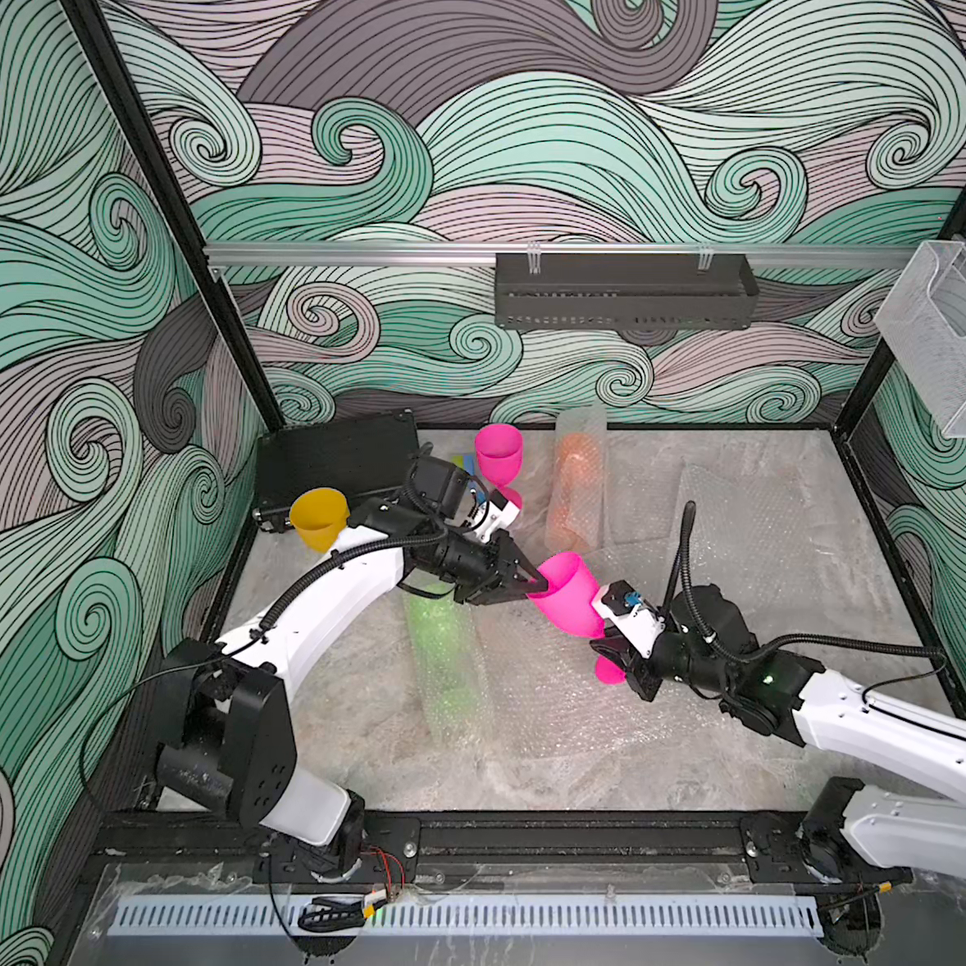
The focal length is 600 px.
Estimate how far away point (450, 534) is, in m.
0.70
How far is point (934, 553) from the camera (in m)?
1.01
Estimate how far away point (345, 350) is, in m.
1.13
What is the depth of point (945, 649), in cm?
97.9
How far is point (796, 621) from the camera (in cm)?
94.4
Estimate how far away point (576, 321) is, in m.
1.05
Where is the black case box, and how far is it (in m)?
(375, 455), 1.204 m
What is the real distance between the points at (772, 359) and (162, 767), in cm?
112.7
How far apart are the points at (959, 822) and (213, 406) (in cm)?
115.2
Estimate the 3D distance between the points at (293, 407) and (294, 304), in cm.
25.0
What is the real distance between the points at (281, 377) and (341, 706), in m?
0.66
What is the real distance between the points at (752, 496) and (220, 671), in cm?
93.1
